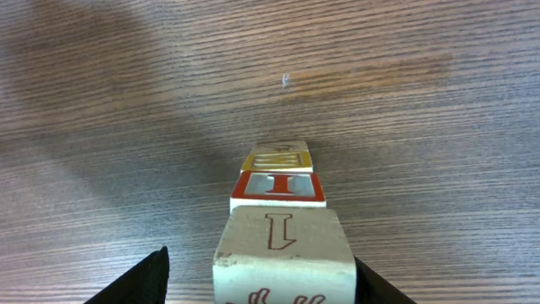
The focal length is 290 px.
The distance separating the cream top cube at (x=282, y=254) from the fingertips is 3.6 cm.
